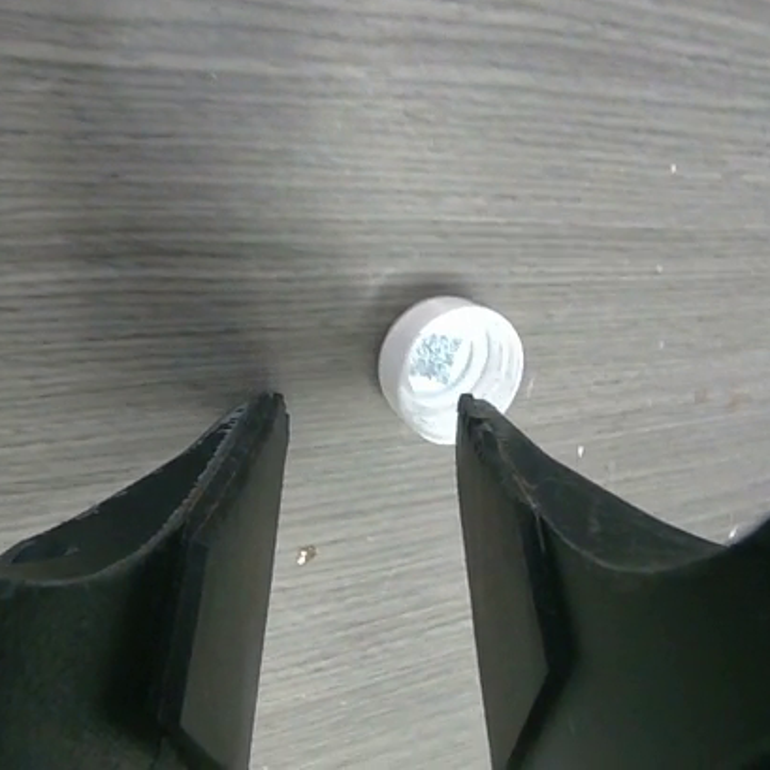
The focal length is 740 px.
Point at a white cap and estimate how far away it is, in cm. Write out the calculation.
Location: (450, 347)
Endpoints: (388, 401), (512, 326)
Size in the image = sqrt((512 - 388)^2 + (401 - 326)^2) = 145 px
Physical size: about 3.2 cm
Distance = focal length * physical size / size in the image = 740 * 3.2 / 145 = 16.3 cm
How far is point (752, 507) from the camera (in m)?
0.256
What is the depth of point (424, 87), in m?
0.140
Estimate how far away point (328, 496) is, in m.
0.169
